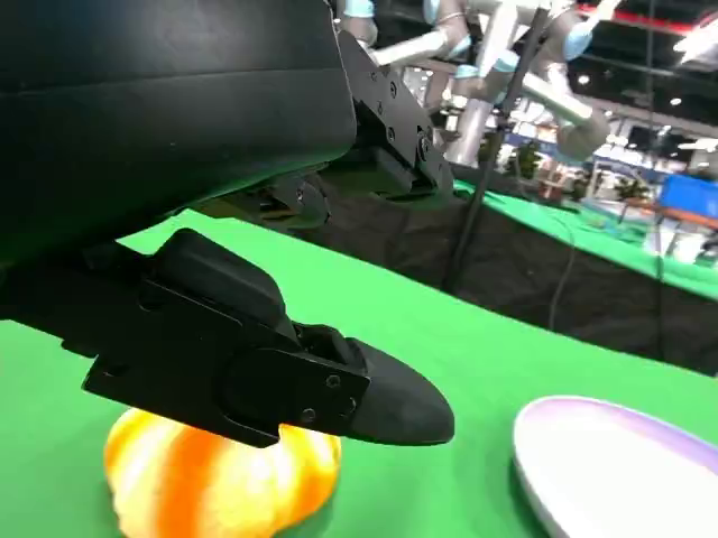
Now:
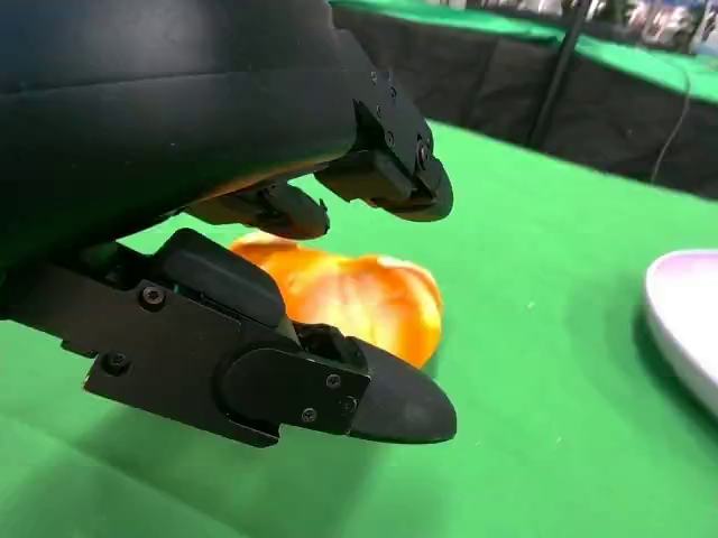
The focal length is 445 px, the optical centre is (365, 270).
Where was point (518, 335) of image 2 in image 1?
[408, 477]
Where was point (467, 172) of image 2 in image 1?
[382, 312]
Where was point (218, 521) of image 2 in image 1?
out of view
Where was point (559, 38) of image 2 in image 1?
[469, 191]
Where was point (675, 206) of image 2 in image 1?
[558, 348]
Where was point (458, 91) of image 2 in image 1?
[385, 227]
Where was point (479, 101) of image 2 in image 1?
[404, 237]
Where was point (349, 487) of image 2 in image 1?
out of view
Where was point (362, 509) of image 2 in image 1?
out of view
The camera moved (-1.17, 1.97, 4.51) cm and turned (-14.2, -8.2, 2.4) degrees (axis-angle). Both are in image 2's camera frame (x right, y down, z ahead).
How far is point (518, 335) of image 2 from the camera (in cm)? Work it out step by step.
In image 1: (408, 477)
Lens distortion: small
Corrected for the turn = (408, 477) rotated by (14.2, 8.2, -2.4) degrees = (474, 355)
Shift in x = 474 - 518 = -44 px
Pixels from centre = 474 - 365 = 109 px
Depth = (focal length · move right - pixels from centre · move ahead) / shift = (445 · (-1.17) - 109 · 4.51) / (-44) = (-520.65 - 491.59) / (-44) = -1012.24 / (-44) = 23.0 cm
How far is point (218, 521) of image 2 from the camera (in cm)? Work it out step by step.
In image 1: out of view, so can't triangulate
Depth by eye ≈ 13.0 cm
